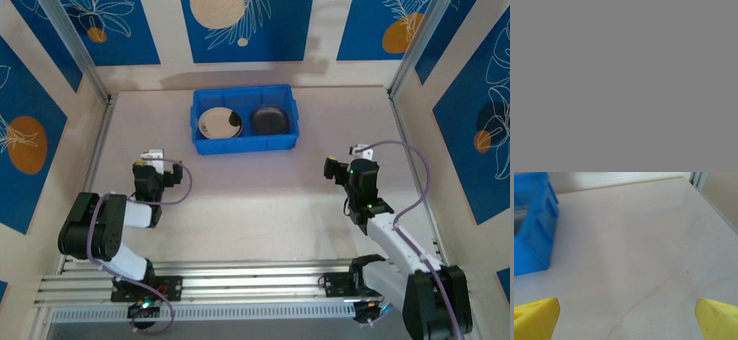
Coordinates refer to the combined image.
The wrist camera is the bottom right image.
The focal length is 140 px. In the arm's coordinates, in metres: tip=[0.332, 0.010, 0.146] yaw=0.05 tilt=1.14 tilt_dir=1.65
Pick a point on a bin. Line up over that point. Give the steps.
Bin: at (531, 231)
Where the gripper would land: (632, 335)
Error right in the image ≈ -0.151 m
Error up in the image ≈ 0.128 m
Image right, in the arm's axes = (cos(yaw), sin(yaw)) = (cos(0.05), sin(0.05)) = (0.999, 0.050)
Image up, in the arm's axes = (-sin(yaw), cos(yaw)) = (-0.050, 0.999)
Move = error right · image right + error up · image up = -0.151 · (0.999, 0.050) + 0.128 · (-0.050, 0.999) = (-0.157, 0.120) m
Target = tip + move = (0.332, 0.010) + (-0.157, 0.120) = (0.175, 0.130) m
Length of the move = √((-0.157)² + 0.120²) = 0.198 m
Lined up to begin with (within 0.02 m)? 0.198 ≥ 0.02, so no
